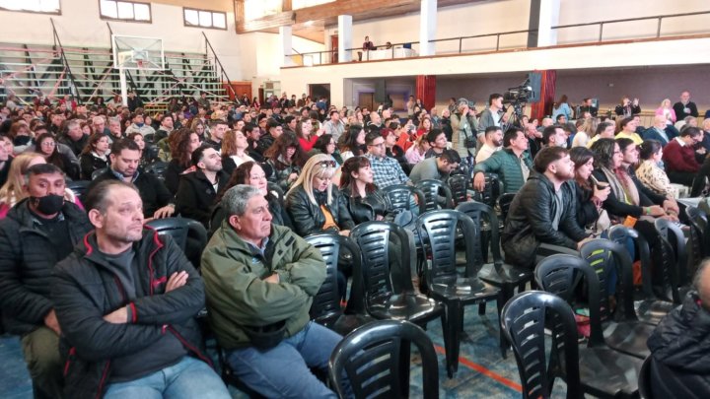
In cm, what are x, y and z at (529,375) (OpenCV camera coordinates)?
(71, 72, 188)

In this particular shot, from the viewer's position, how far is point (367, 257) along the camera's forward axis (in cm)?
284

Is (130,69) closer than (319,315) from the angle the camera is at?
No

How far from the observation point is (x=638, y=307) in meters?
2.78

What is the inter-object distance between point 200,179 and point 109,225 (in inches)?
75.3

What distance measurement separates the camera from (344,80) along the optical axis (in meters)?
16.4

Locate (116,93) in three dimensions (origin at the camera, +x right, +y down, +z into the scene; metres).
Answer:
(-8.80, -3.94, 17.00)

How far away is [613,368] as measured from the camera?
210 cm

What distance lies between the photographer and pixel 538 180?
125 inches

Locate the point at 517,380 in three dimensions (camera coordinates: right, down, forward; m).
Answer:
(0.94, 1.05, 2.66)

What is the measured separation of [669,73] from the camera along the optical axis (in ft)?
38.0

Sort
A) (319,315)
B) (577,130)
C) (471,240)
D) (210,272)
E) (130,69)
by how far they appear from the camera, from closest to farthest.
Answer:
(210,272), (319,315), (471,240), (577,130), (130,69)

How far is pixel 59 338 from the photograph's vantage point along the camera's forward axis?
194 centimetres

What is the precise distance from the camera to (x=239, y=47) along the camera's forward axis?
2220cm

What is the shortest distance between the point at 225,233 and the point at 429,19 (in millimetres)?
13655

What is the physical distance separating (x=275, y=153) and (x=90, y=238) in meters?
3.15

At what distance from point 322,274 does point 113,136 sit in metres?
6.29

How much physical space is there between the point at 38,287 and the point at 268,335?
1.16 m

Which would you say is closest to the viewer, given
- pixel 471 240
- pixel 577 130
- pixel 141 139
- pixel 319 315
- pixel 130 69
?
pixel 319 315

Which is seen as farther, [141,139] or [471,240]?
[141,139]

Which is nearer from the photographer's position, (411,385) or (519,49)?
(411,385)

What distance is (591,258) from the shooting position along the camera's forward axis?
8.79ft

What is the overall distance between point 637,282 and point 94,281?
3365 millimetres
